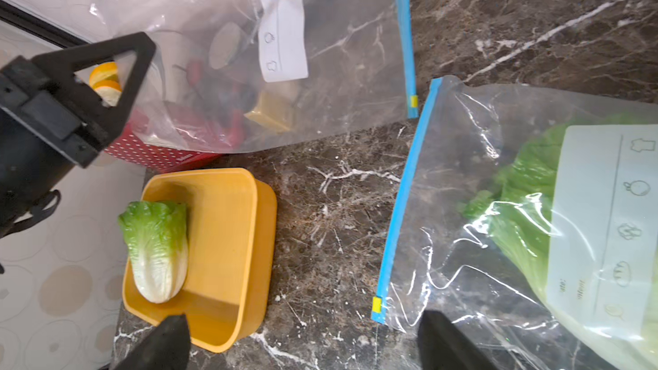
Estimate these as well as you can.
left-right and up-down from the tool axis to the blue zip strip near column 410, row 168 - 12 cm to the right / 7 cm down
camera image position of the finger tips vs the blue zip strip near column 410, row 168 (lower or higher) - lower
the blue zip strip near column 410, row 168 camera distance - 34 cm
